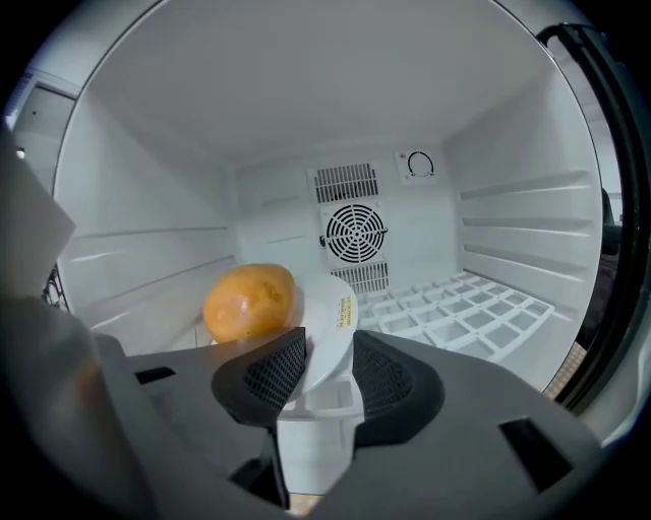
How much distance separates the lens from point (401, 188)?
20.7 centimetres

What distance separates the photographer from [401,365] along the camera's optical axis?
0.193 ft

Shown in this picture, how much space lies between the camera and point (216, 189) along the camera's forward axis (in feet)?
0.557

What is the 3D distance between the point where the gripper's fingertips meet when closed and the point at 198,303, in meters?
0.130

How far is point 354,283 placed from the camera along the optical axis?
0.232 m

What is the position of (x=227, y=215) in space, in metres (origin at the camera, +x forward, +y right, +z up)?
(0.196, -0.146, 0.060)

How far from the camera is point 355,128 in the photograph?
0.496 feet

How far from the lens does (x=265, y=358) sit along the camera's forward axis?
62 millimetres

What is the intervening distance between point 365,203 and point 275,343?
200 millimetres

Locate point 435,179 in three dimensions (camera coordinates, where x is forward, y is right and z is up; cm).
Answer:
(20.3, 17.4, 12.6)

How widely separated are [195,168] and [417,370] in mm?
254

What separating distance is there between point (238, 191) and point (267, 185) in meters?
0.047

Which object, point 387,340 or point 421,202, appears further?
point 421,202

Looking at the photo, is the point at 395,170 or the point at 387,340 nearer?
the point at 387,340

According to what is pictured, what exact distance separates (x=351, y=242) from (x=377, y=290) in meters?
0.086

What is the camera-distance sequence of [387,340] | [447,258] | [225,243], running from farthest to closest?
1. [447,258]
2. [225,243]
3. [387,340]

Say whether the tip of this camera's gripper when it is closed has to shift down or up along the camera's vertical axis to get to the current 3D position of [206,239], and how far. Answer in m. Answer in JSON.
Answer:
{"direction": "up", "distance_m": 0.074}

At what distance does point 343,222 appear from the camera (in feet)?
0.691

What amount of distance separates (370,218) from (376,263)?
0.067m

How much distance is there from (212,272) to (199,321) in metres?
0.059

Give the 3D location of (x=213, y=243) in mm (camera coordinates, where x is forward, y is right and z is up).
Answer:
(165, -143, 17)

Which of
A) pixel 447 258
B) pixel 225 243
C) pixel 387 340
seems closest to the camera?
pixel 387 340

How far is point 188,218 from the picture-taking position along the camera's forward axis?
126 mm

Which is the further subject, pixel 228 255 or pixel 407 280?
pixel 407 280

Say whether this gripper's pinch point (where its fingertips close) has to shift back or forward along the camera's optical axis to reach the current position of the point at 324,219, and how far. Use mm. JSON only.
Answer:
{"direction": "forward", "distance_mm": 106}

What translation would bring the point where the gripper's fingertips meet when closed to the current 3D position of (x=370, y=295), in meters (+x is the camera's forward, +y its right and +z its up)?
(0.114, 0.070, -0.004)

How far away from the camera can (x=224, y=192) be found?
0.187 meters
